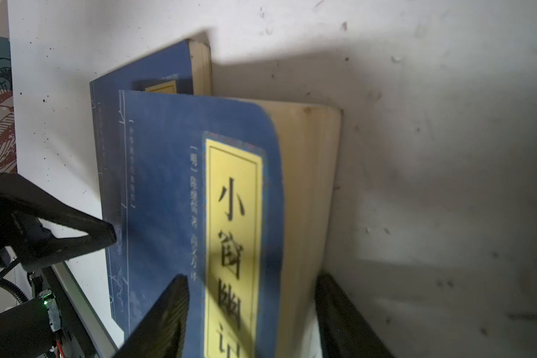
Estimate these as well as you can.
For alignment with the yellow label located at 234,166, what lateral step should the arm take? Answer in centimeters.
0.5cm left.
